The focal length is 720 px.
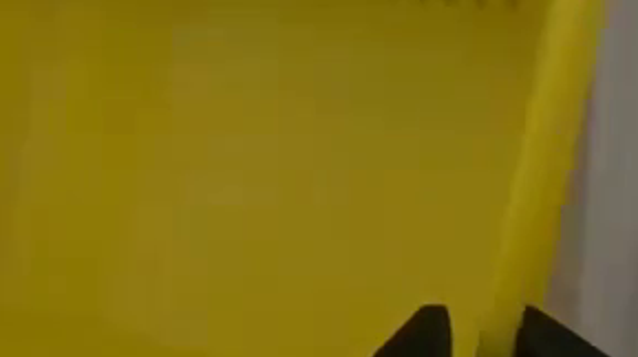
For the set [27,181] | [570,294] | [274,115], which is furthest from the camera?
[570,294]

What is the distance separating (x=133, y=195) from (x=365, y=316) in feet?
0.24

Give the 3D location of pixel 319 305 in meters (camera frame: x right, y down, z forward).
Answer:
(0.000, 0.030, 0.170)

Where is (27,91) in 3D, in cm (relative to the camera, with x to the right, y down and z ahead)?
(-8.0, -2.4, 21.4)

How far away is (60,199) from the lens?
8.10 inches

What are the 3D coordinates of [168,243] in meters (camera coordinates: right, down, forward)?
(-0.038, 0.017, 0.190)

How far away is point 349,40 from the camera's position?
0.18m

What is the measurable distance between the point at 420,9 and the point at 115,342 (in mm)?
112

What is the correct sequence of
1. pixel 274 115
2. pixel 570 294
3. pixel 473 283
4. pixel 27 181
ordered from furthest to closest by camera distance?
pixel 570 294
pixel 27 181
pixel 274 115
pixel 473 283

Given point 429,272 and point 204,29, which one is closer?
point 429,272

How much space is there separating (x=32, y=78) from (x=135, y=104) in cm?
3.5

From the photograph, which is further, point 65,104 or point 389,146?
point 65,104

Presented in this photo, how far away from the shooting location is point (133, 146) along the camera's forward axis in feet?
0.66

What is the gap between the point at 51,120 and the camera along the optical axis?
21.1 centimetres

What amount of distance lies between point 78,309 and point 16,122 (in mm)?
56

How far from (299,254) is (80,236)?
0.06m

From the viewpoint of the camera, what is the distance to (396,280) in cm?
16.4

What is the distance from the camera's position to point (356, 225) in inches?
6.72

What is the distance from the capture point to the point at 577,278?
0.968ft

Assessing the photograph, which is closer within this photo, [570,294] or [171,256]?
[171,256]

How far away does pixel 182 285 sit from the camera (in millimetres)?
186

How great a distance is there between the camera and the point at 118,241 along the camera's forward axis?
196 mm

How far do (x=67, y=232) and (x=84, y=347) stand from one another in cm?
3.4
